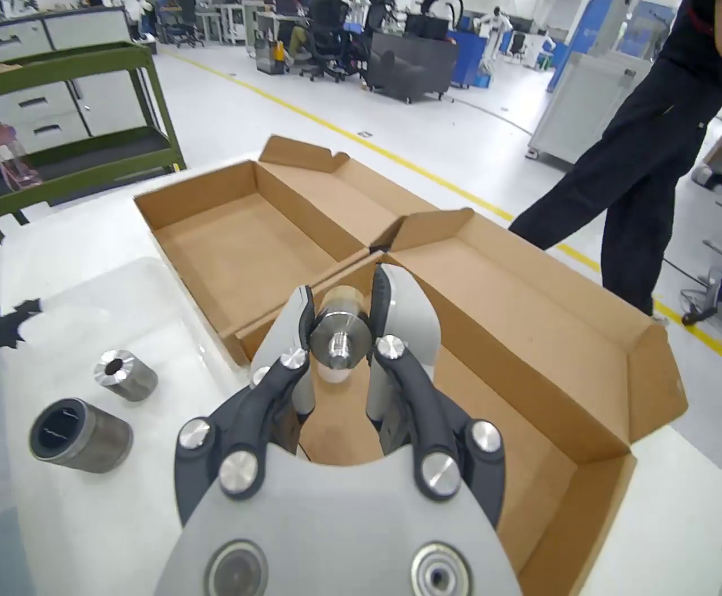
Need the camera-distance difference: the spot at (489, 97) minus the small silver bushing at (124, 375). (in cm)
320.9 cm
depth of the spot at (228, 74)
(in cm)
328.9 cm
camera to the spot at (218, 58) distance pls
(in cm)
385.4 cm
